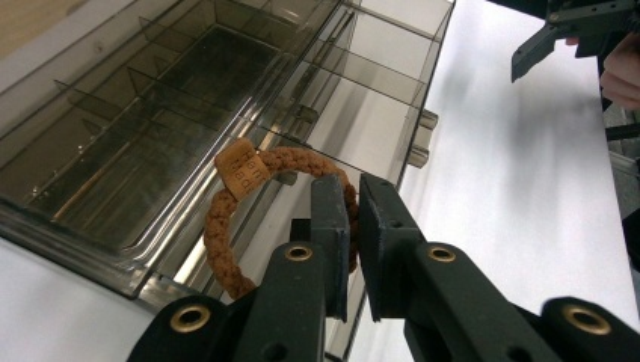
the spot at (26, 65) vs the spot at (79, 291) nearer camera = The spot at (79, 291)
the spot at (227, 95) depth value = 27 centimeters
the spot at (420, 320) camera depth = 7 centimeters
